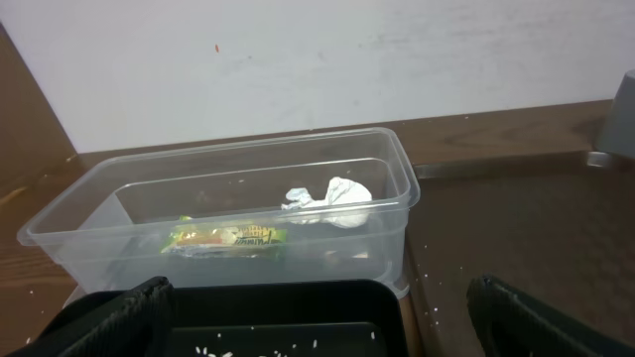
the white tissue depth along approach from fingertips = 22.9 centimeters
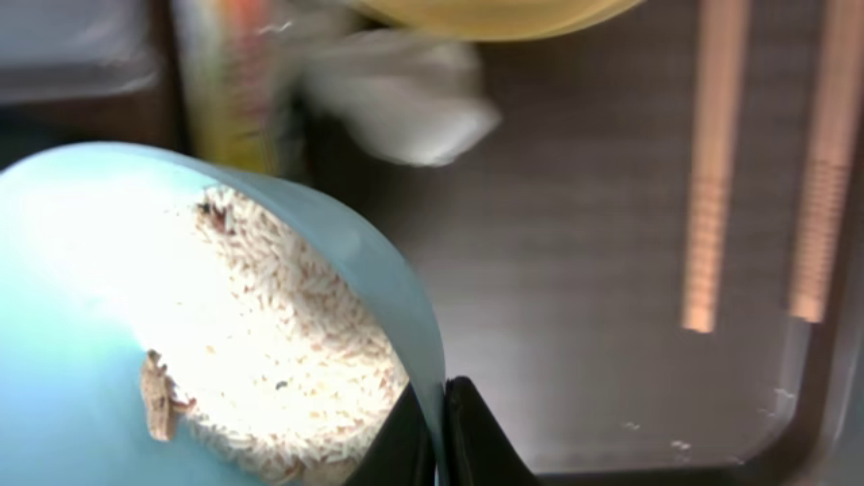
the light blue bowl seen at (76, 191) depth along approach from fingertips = 2.4 centimeters
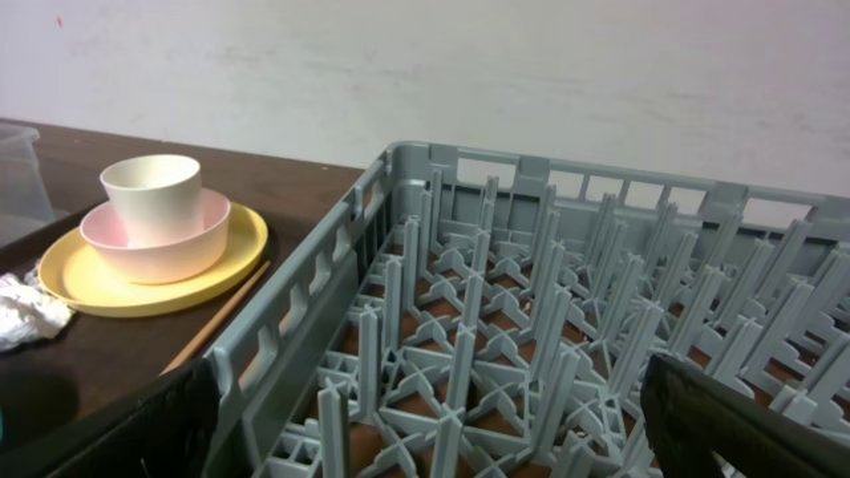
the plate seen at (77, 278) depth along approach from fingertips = 24.6 centimeters
